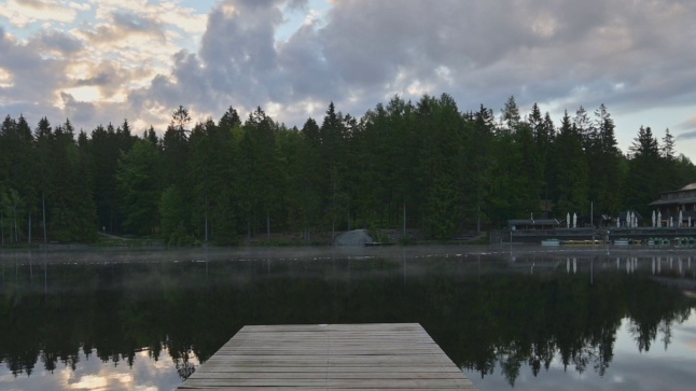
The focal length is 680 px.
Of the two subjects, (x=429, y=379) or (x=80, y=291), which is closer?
(x=429, y=379)

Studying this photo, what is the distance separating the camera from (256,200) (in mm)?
76343

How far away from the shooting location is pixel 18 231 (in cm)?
7463

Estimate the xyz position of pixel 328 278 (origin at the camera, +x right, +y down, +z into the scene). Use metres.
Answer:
(-0.96, 3.99, 32.31)

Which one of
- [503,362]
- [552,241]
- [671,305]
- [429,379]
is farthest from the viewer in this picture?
[552,241]

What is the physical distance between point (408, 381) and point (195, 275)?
1115 inches

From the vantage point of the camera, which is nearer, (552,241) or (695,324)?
(695,324)

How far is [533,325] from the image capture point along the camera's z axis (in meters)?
17.4

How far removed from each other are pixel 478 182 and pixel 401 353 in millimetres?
63070

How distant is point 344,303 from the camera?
21.9m

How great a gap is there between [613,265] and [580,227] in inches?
1353

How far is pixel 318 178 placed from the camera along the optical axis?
244 ft

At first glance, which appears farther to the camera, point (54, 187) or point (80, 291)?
point (54, 187)

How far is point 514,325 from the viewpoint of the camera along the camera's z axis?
685 inches

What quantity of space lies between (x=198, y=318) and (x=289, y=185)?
60.3 m

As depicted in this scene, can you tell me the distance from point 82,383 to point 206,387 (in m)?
4.22

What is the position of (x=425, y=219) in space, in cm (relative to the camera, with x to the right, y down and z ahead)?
(826, 271, 7434)

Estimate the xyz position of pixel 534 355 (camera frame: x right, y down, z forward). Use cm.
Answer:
(372, 322, 1353)

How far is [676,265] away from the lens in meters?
41.3

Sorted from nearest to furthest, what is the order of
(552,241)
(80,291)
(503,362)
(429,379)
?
(429,379), (503,362), (80,291), (552,241)

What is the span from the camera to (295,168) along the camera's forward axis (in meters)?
78.4

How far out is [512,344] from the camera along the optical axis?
1483 cm

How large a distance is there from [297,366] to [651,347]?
29.3 feet
